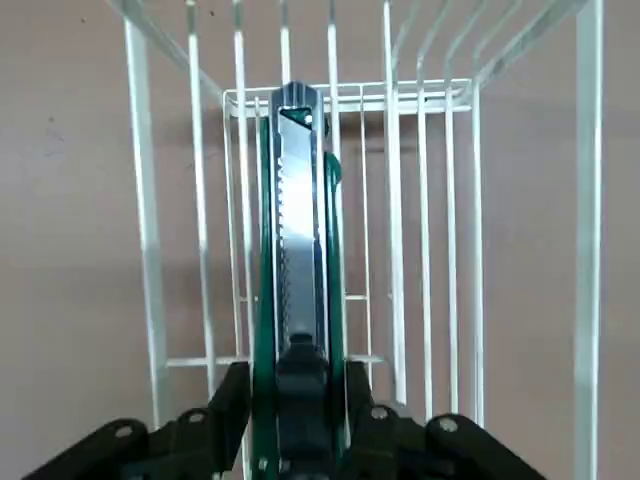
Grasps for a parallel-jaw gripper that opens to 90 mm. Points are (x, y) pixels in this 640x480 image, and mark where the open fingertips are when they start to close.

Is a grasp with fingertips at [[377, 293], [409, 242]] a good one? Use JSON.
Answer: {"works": false, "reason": "slips"}

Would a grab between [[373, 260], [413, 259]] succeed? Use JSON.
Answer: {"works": true}

